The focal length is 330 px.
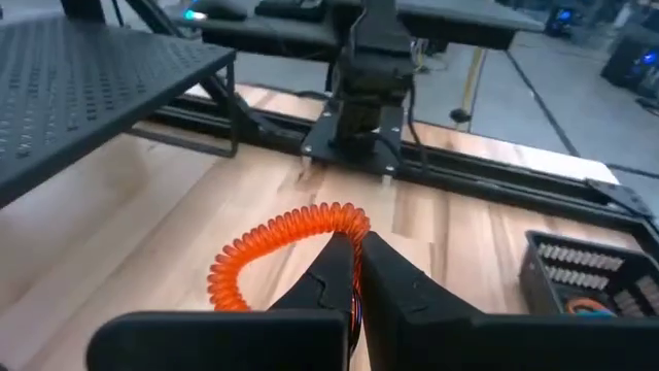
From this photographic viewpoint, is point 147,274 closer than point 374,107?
Yes

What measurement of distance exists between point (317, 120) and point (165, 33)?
220 mm

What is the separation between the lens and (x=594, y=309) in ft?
0.99

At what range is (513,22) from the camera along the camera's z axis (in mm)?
690

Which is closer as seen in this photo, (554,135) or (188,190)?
(188,190)

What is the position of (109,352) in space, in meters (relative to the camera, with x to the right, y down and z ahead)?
(-0.022, 0.017, 0.034)

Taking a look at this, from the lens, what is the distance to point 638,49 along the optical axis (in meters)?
3.51

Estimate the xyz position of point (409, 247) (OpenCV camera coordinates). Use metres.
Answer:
(0.086, 0.063, 0.347)

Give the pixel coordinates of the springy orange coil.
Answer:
(278,242)

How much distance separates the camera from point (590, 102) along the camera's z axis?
3.26 metres

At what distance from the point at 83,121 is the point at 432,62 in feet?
12.59

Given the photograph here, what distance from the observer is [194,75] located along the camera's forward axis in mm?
302

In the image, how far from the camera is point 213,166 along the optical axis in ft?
1.36

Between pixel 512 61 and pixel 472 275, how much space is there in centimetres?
467.8

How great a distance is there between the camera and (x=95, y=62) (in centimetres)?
29.6

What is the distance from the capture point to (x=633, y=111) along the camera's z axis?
3.21 m

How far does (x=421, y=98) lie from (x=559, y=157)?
7.737ft
